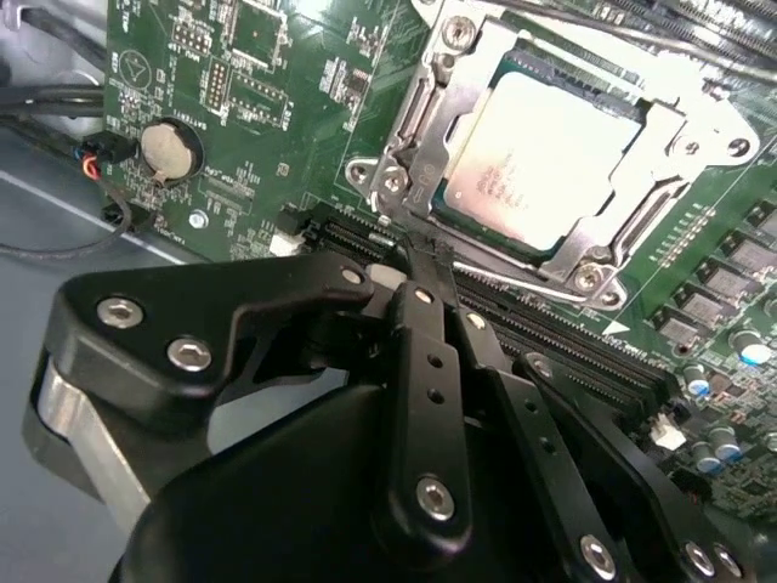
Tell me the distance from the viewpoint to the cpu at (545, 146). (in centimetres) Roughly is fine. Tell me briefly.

13 centimeters or so.

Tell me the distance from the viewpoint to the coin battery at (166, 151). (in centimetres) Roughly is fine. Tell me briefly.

17 centimeters or so.

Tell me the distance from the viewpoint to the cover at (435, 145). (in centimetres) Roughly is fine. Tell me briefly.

14 centimeters or so.

